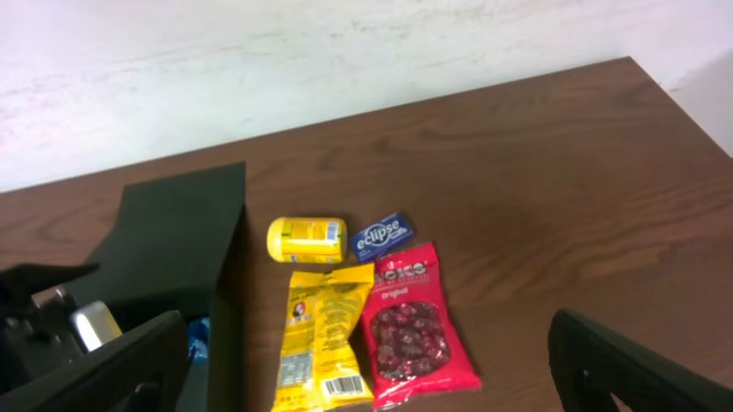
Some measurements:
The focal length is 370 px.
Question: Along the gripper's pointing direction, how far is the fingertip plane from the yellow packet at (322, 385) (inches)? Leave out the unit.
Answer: 7.4

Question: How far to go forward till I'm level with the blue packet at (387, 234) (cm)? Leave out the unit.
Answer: 34.3

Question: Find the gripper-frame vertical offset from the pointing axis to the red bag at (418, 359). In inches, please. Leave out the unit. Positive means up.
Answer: -9.2

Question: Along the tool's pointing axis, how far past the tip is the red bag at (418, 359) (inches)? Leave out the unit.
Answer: 8.3

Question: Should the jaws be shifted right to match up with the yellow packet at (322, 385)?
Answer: Nope.

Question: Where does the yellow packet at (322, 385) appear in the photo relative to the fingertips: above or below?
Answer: Below.

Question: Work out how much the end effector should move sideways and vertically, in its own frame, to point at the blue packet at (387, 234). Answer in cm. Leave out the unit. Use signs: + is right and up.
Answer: (2.9, -16.0)

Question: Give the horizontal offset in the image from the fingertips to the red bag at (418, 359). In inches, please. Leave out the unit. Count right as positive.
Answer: 2.2

